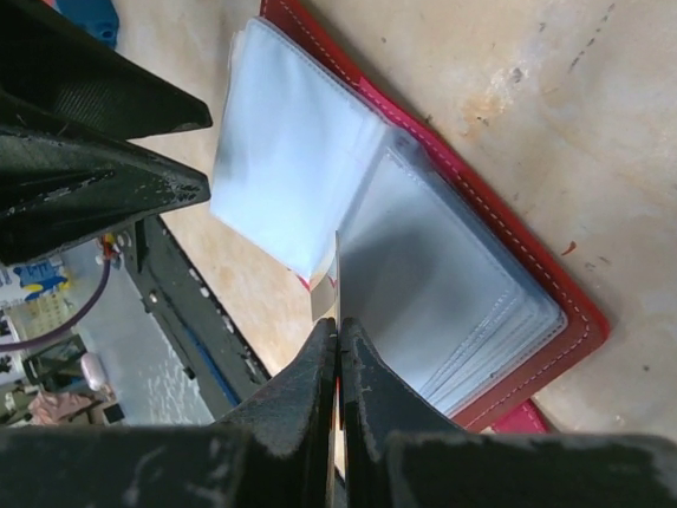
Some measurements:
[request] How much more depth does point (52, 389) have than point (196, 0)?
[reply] 2.982 m.
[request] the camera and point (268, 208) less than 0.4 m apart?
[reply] yep
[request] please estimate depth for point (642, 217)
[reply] Its depth is about 0.110 m.
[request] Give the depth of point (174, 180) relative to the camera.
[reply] Around 0.193 m.
